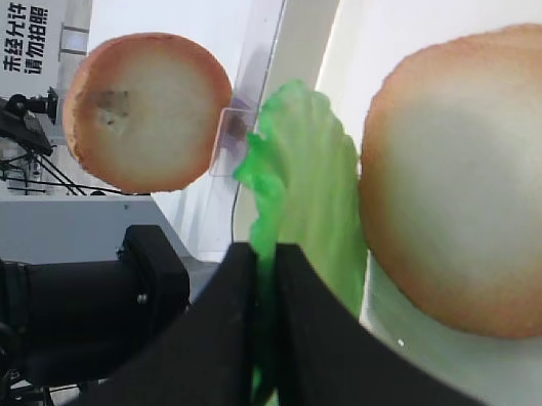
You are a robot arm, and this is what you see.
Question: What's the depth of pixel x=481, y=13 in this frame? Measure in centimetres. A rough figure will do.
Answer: 17 centimetres

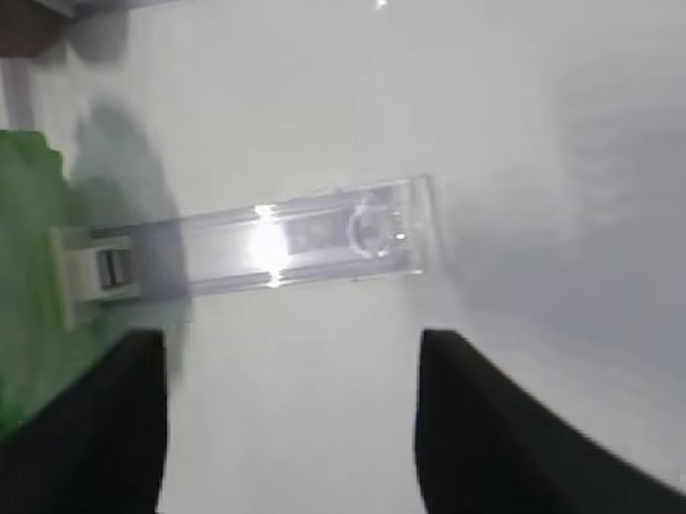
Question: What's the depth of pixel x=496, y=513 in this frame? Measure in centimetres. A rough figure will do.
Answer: 9 centimetres

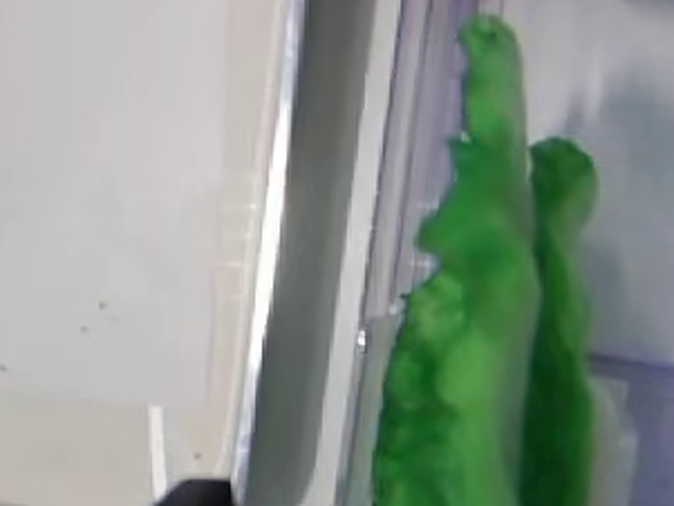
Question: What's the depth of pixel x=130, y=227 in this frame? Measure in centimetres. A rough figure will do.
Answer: 25 centimetres

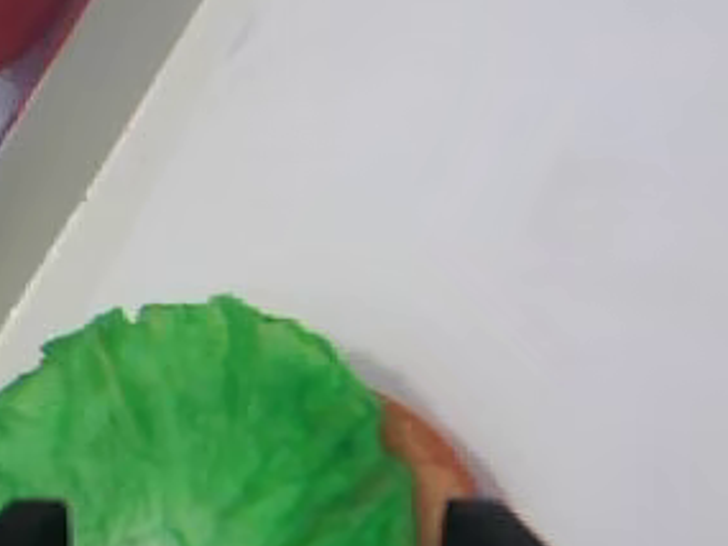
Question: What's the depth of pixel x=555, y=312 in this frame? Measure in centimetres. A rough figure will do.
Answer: 24 centimetres

